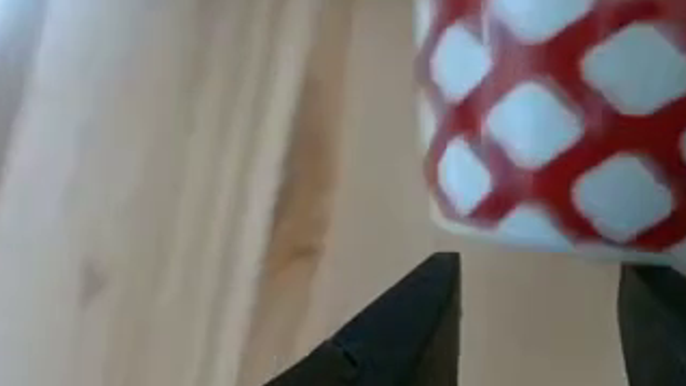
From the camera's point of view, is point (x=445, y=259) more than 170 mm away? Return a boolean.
false
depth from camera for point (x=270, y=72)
approximately 195 mm
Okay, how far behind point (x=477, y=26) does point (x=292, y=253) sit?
approximately 82 mm
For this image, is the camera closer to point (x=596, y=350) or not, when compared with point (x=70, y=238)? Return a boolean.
true
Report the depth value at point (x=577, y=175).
approximately 100 mm
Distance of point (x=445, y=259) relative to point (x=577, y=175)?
approximately 23 mm
